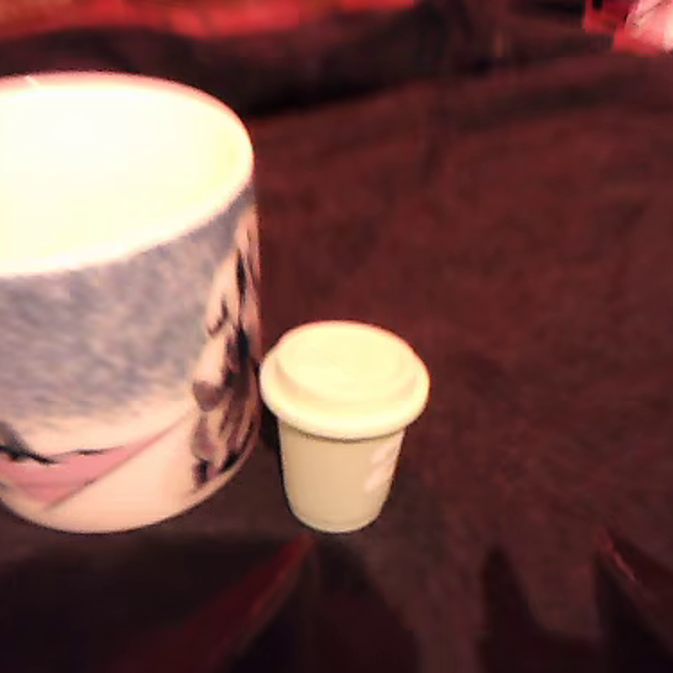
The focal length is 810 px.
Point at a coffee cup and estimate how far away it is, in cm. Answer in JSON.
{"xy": [56, 299], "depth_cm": 14.3}
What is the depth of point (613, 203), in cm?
30.5
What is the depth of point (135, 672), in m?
0.087
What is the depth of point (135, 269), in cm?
14.7
